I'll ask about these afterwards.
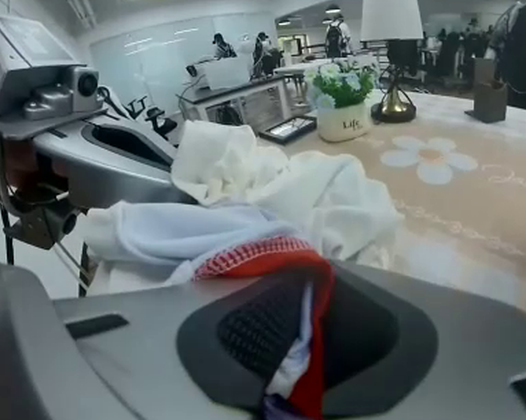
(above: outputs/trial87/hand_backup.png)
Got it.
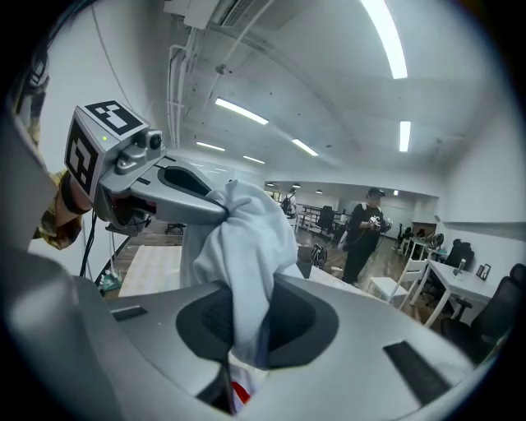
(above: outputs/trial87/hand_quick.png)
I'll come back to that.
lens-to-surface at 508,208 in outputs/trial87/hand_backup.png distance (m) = 0.160
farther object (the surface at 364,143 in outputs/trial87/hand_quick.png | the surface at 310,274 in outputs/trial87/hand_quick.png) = surface at 364,143 in outputs/trial87/hand_quick.png
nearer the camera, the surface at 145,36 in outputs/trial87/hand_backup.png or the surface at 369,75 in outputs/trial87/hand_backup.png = surface at 369,75 in outputs/trial87/hand_backup.png
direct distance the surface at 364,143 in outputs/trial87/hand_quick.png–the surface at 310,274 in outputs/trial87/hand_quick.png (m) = 4.223
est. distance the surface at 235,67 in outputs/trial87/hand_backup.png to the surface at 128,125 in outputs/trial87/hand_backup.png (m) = 1.747
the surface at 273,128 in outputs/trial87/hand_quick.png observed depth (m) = 3.736
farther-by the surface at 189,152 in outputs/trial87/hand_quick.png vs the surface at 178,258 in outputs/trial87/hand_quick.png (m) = 3.958
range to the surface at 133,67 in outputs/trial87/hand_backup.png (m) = 3.768
